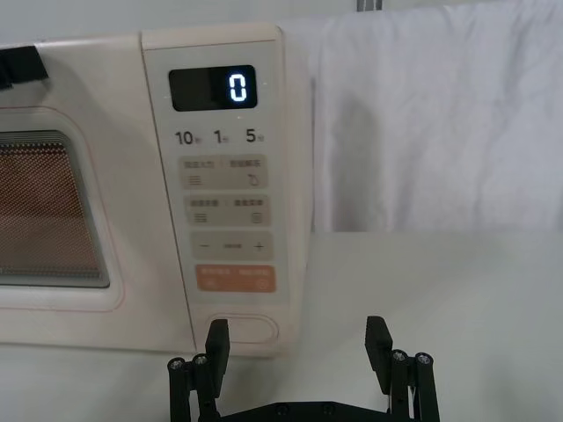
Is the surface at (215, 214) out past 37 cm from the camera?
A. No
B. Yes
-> A
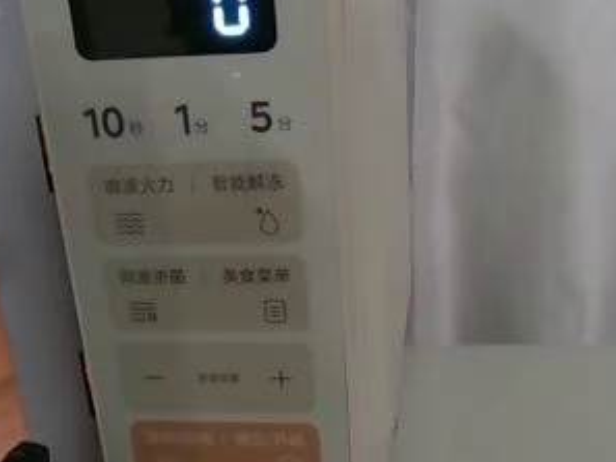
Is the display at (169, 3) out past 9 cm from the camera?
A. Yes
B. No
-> A
